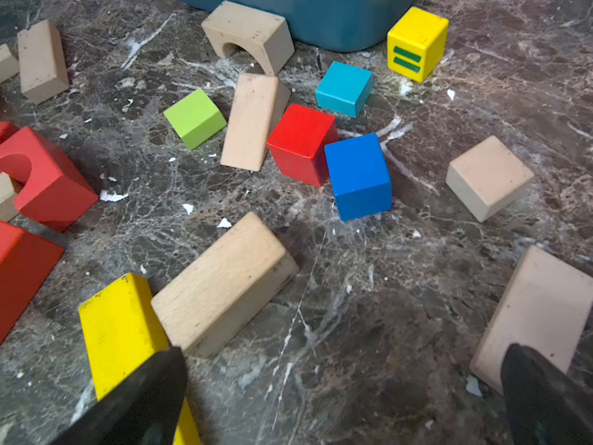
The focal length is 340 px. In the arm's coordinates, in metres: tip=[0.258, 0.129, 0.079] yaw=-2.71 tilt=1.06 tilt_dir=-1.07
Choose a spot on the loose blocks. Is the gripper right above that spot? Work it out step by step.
Loose blocks: at (226, 283)
Where the gripper would land: (358, 388)
Error right in the image ~ -0.057 m
Error up in the image ~ 0.036 m
Image right, in the arm's axes = (cos(yaw), sin(yaw)) = (cos(-2.71), sin(-2.71)) = (-0.908, -0.418)
Image up, in the arm's axes = (-sin(yaw), cos(yaw)) = (0.418, -0.908)
Move = error right * image right + error up * image up = -0.057 * (-0.908, -0.418) + 0.036 * (0.418, -0.908) = (0.067, -0.009) m
Target = tip + move = (0.258, 0.129) + (0.067, -0.009) = (0.325, 0.120) m
Length of the move = sqrt(0.067**2 + (-0.009)**2) = 0.068 m
Lined up (within 0.02 m)? 0.068 >= 0.02, so no
